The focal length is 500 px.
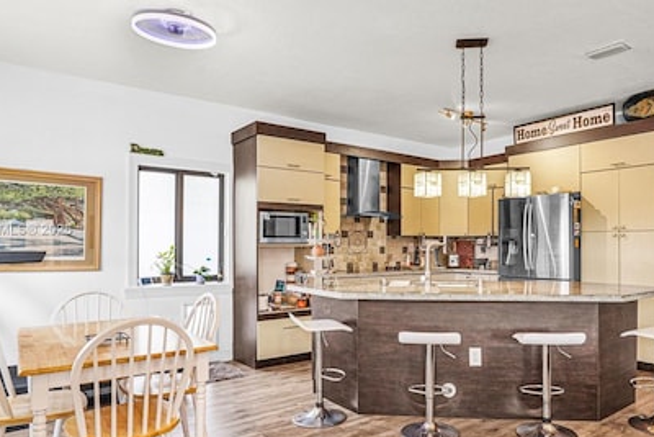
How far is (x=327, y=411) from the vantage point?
3.66 metres

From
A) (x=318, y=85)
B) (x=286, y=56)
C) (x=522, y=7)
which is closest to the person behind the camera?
(x=522, y=7)

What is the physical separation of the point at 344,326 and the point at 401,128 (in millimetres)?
3625

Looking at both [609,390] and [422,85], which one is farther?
[422,85]

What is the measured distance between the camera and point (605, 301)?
324 cm

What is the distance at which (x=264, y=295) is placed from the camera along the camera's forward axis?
561 centimetres

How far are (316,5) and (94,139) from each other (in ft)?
9.02

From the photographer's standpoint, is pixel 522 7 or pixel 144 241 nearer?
pixel 522 7

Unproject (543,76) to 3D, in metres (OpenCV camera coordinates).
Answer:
(1.91, -1.25, 4.28)

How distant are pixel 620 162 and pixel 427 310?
2.79m

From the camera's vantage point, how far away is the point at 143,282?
5.18 metres

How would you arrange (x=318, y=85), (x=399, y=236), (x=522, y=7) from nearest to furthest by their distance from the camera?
(x=522, y=7) → (x=318, y=85) → (x=399, y=236)

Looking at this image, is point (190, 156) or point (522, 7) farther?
point (190, 156)

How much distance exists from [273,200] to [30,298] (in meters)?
2.28

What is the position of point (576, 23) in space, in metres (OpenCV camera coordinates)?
(1.68, -1.31, 3.24)

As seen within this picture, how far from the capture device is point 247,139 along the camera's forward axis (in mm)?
5474

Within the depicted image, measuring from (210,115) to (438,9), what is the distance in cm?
312

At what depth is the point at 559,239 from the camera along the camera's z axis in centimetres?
496

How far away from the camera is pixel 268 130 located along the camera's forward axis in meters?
5.37

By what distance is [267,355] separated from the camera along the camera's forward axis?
17.2 feet

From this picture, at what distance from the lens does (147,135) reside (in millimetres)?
5202

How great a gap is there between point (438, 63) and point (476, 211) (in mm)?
2980

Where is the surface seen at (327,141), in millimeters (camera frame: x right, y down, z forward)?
(34, -938, 6249)
